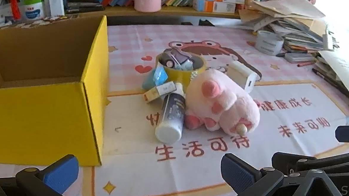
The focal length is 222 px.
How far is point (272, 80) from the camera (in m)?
0.420
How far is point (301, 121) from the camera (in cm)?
31.8
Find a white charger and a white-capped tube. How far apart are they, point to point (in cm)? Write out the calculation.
White charger: pixel (244, 77), depth ~ 35.6 cm
White-capped tube: pixel (172, 117), depth ~ 27.4 cm
Gap across the image ~ 14.8 cm
Depth gap = 35.6 - 27.4 = 8.2 cm
Total distance = sqrt(gap across the image**2 + depth gap**2) = sqrt(14.8**2 + 8.2**2) = 16.9 cm
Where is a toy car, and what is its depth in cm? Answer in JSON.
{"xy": [181, 65], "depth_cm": 36.7}
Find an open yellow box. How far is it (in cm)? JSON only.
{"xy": [21, 114], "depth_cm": 18.3}
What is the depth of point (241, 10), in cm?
69.0
